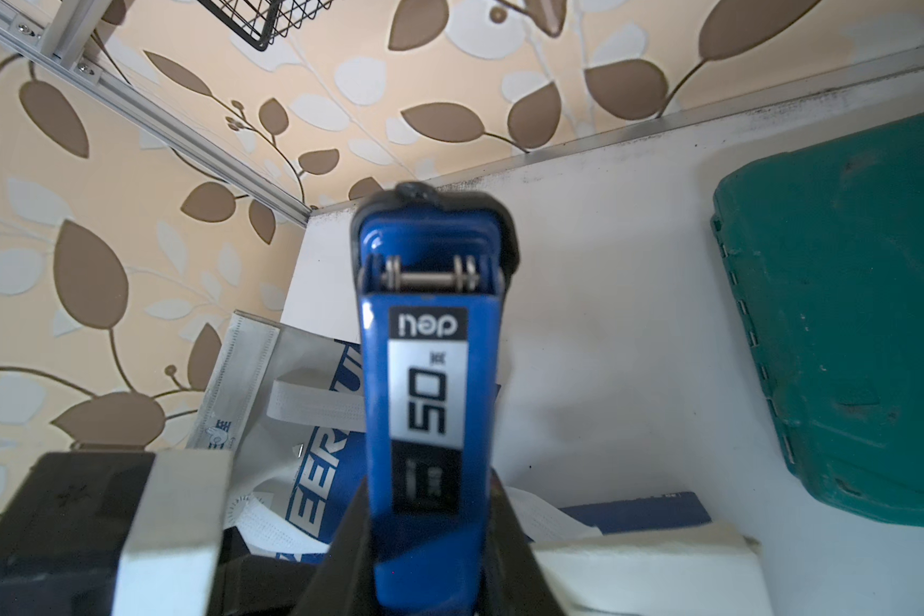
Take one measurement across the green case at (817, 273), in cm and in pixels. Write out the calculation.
Physical size ≈ 23.5 cm
Endpoints: (817, 144), (817, 499)
Size in pixels = 499 − 144 = 355 px
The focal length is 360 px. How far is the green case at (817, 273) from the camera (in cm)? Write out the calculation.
Distance from the camera = focal length × physical size / size in pixels = 360 × 23.5 / 355 = 23.8 cm
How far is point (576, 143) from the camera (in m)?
0.462
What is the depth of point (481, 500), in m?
0.061
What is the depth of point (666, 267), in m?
0.353
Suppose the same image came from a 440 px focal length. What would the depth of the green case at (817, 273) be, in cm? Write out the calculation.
Distance from the camera = focal length × physical size / size in pixels = 440 × 23.5 / 355 = 29.1 cm
